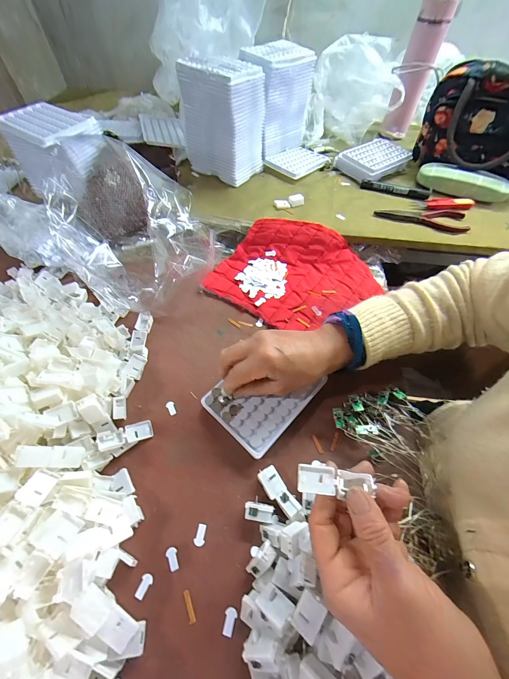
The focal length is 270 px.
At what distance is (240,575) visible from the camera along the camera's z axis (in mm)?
246

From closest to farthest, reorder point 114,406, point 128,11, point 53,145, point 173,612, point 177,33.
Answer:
point 173,612 → point 114,406 → point 53,145 → point 177,33 → point 128,11

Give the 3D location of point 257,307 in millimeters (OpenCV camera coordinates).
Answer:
(4, -50, 416)

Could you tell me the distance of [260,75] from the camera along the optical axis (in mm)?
475

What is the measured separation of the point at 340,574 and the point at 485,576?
4.39 inches

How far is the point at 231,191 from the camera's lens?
53.6 cm

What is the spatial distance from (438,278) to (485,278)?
48mm

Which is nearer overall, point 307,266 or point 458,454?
point 458,454

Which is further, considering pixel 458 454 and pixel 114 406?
pixel 114 406

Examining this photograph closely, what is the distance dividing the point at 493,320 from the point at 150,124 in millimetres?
732

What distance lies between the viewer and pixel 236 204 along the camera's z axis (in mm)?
498

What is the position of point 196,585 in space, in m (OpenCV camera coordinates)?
(-0.052, 0.221, 0.244)

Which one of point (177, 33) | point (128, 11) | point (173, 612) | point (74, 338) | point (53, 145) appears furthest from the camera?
point (128, 11)

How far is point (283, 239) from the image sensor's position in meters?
0.463

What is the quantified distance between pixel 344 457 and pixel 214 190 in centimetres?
51.8

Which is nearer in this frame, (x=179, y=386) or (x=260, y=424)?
(x=260, y=424)

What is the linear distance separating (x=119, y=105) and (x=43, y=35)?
1.180 ft

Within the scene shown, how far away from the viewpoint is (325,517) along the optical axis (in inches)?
7.90

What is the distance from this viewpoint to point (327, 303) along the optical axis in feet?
1.382

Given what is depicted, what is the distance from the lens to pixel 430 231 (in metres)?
0.465

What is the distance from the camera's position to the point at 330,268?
462 millimetres

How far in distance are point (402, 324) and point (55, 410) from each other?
0.382 m

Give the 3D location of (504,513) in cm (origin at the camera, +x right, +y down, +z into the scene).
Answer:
(18.4, 12.8, 20.0)
